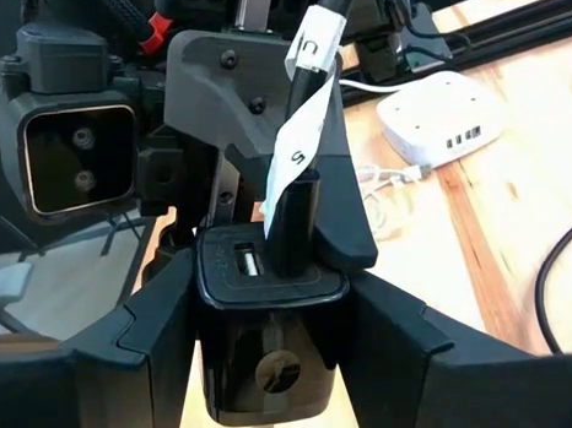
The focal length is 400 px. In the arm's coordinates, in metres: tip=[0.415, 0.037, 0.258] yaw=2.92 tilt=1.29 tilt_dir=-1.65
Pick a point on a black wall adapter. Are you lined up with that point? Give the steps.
Black wall adapter: pixel (270, 324)
Spot straight below the gripper: (270, 273)
Error right in the image ≈ 0.003 m
Error up in the image ≈ -0.026 m
Image right, in the arm's axes = (cos(yaw), sin(yaw)) = (cos(2.92), sin(2.92)) = (-0.976, 0.220)
Image up, in the arm's axes = (-sin(yaw), cos(yaw)) = (-0.220, -0.976)
Move = error right · image right + error up · image up = 0.003 · (-0.976, 0.220) + (-0.026) · (-0.220, -0.976) = (0.003, 0.026) m
Target = tip + move = (0.415, 0.037) + (0.003, 0.026) = (0.418, 0.063) m
Length of the move = √(0.003² + 0.026²) = 0.026 m
Lined up (within 0.02 m)? 0.026 ≥ 0.02, so no
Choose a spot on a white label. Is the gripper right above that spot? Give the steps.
White label: pixel (298, 122)
Spot straight below the gripper: (270, 273)
Error right in the image ≈ 0.023 m
Error up in the image ≈ 0.004 m
Image right, in the arm's axes = (cos(yaw), sin(yaw)) = (cos(2.92), sin(2.92)) = (-0.976, 0.220)
Image up, in the arm's axes = (-sin(yaw), cos(yaw)) = (-0.220, -0.976)
Move = error right · image right + error up · image up = 0.023 · (-0.976, 0.220) + 0.004 · (-0.220, -0.976) = (-0.023, 0.001) m
Target = tip + move = (0.415, 0.037) + (-0.023, 0.001) = (0.392, 0.038) m
Length of the move = √((-0.023)² + 0.001²) = 0.023 m
Lined up (within 0.02 m)? 0.023 ≥ 0.02, so no
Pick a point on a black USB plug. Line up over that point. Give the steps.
Black USB plug: pixel (295, 226)
Spot straight below the gripper: (270, 273)
Error right in the image ≈ 0.014 m
Error up in the image ≈ -0.010 m, ignoring height (the point only appears above the landing spot because of the viewpoint)
Image right, in the arm's axes = (cos(yaw), sin(yaw)) = (cos(2.92), sin(2.92)) = (-0.976, 0.220)
Image up, in the arm's axes = (-sin(yaw), cos(yaw)) = (-0.220, -0.976)
Move = error right · image right + error up · image up = 0.014 · (-0.976, 0.220) + (-0.010) · (-0.220, -0.976) = (-0.011, 0.013) m
Target = tip + move = (0.415, 0.037) + (-0.011, 0.013) = (0.404, 0.050) m
Length of the move = √((-0.011)² + 0.013²) = 0.017 m
Lined up before the move (within 0.02 m)? 0.017 < 0.02, so yes
